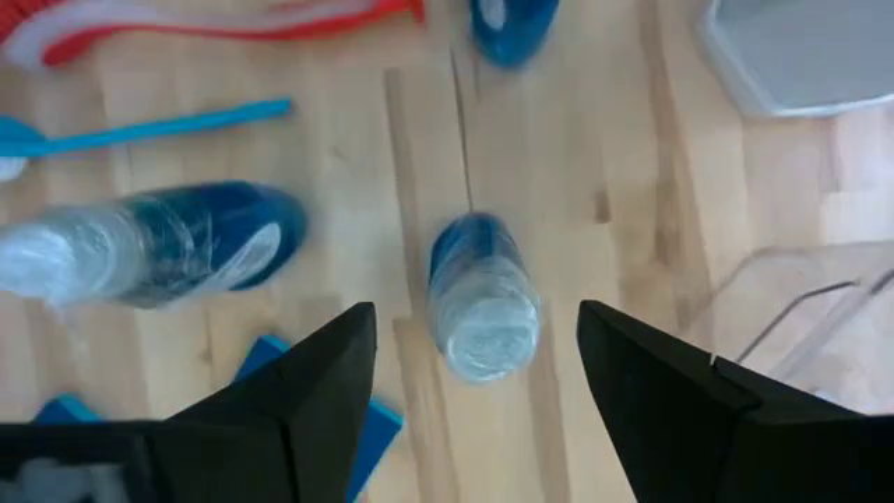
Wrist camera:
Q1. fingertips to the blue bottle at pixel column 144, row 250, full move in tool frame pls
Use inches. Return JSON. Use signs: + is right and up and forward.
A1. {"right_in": -4.3, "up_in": 0.1, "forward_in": 1.7}

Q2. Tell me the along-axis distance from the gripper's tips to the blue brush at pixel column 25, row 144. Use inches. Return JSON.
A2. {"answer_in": 6.9}

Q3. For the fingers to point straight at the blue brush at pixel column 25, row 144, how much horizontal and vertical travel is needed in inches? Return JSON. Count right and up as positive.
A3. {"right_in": -10.2, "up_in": 0.7}

